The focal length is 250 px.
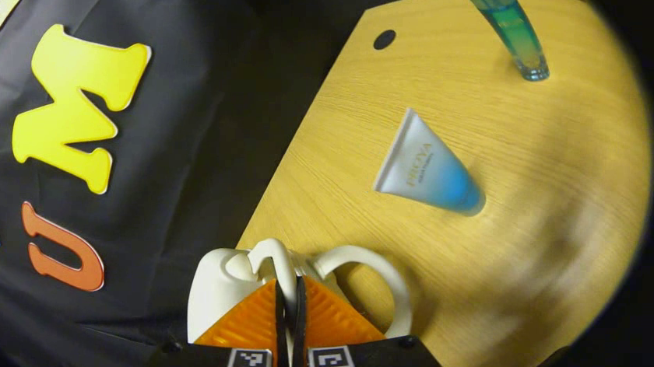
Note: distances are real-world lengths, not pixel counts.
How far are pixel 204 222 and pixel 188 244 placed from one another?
80mm

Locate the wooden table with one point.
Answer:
[543, 227]

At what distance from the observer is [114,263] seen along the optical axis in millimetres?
415

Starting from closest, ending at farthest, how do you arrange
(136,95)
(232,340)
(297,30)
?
(232,340) < (136,95) < (297,30)

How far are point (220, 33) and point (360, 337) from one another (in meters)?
0.485

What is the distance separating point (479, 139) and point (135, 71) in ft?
1.681

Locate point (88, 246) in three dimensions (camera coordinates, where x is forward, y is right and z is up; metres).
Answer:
(0.363, -0.555, -0.182)

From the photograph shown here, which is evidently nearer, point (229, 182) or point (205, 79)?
point (205, 79)

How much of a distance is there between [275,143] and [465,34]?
411mm

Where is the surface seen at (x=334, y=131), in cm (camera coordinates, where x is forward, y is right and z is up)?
(41.6, 1.4, 10.0)

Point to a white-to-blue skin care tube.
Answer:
(427, 166)

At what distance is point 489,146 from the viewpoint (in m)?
0.211

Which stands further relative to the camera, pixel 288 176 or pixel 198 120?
pixel 288 176

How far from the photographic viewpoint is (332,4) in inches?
15.03

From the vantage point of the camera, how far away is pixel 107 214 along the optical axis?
1.204ft

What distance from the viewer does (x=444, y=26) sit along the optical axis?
283 millimetres

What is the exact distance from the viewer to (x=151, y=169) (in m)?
0.384

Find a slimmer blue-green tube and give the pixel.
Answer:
[505,21]

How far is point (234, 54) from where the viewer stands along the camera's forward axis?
35.9cm

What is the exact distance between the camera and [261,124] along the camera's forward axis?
0.445 metres

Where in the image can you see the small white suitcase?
(219, 281)

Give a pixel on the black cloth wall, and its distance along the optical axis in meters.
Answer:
(231, 126), 0.421 meters
